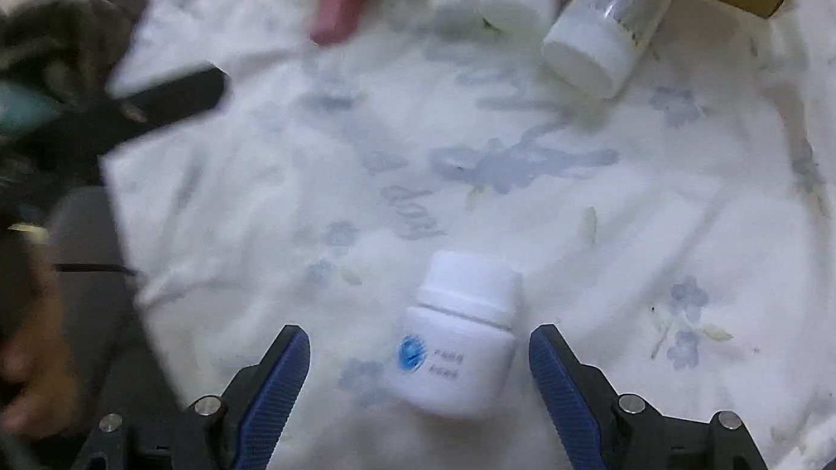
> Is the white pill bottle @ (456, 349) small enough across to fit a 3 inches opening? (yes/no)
Yes.
